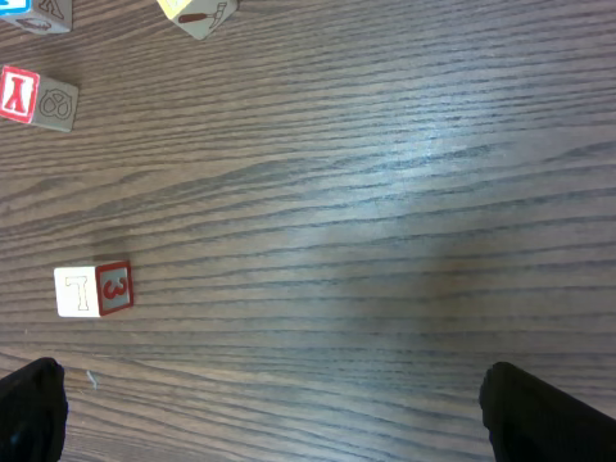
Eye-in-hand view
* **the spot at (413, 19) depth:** 7.9 inches.
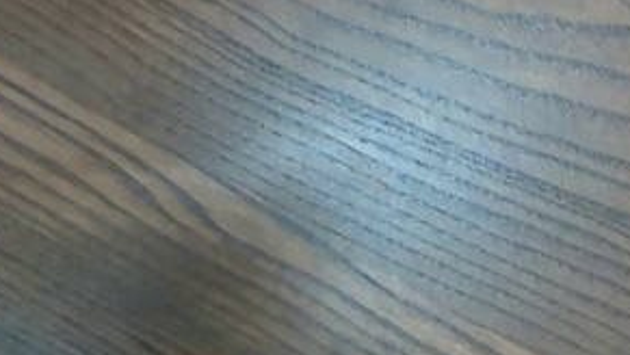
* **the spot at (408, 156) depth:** 9.1 inches.
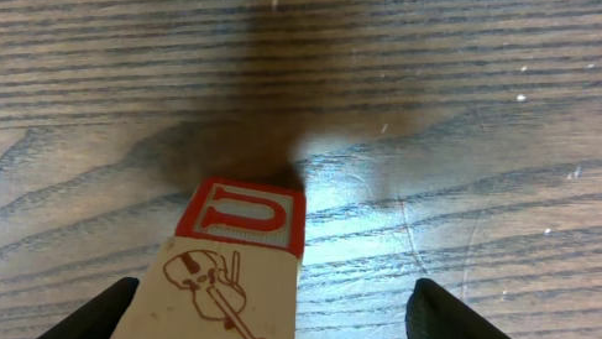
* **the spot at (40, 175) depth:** 4.5 inches.
